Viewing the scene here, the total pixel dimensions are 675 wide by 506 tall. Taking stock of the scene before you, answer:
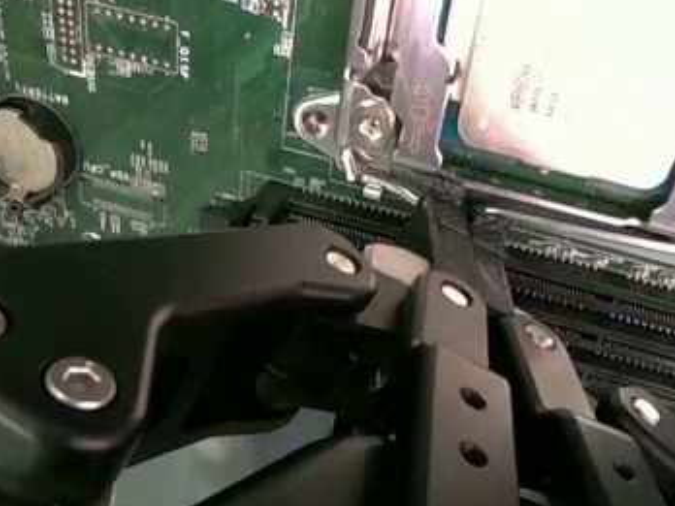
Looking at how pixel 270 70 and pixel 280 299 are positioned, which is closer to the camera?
pixel 280 299

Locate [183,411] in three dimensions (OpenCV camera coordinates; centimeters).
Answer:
(-1.9, 2.0, 9.7)

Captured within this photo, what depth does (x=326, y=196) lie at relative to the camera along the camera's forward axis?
6.45 inches

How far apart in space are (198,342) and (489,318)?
0.05 meters

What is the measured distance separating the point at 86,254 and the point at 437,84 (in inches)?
2.88

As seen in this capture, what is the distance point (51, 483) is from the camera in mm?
69

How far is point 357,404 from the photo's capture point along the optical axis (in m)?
0.11

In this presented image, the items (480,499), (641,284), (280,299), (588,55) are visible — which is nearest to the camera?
(480,499)

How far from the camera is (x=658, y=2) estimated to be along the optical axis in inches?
4.69

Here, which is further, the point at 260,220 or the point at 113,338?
the point at 260,220

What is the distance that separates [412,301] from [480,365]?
0.062 ft

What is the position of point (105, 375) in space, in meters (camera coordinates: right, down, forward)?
(-0.022, 0.012, 0.074)

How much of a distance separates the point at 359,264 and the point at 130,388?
4.7 centimetres

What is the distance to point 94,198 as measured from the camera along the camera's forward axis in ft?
0.60

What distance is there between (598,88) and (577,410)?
5.5 cm

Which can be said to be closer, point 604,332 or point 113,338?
point 113,338

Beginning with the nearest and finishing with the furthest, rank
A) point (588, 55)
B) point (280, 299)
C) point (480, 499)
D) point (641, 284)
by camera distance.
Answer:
point (480, 499)
point (280, 299)
point (588, 55)
point (641, 284)

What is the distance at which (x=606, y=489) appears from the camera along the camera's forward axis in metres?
0.08

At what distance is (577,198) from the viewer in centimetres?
14.4

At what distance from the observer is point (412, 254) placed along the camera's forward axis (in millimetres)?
132

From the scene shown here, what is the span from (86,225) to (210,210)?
0.158ft

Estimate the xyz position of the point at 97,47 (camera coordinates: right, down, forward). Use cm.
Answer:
(-4.9, -4.2, 16.3)

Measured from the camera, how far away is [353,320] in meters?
0.11
